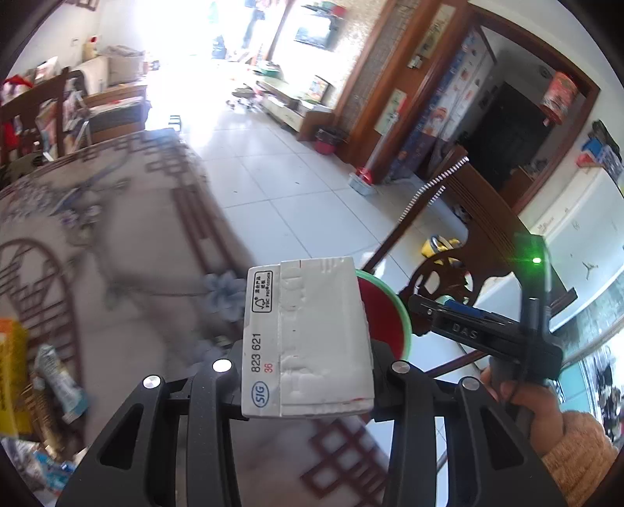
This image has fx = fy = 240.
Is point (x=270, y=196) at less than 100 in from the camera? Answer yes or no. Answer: yes
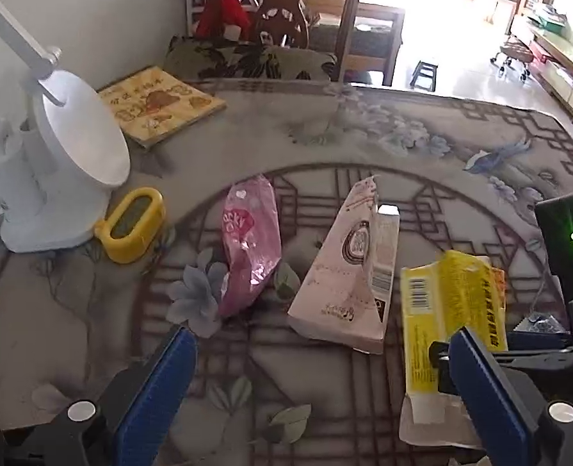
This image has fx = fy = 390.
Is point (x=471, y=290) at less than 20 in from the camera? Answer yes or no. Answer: yes
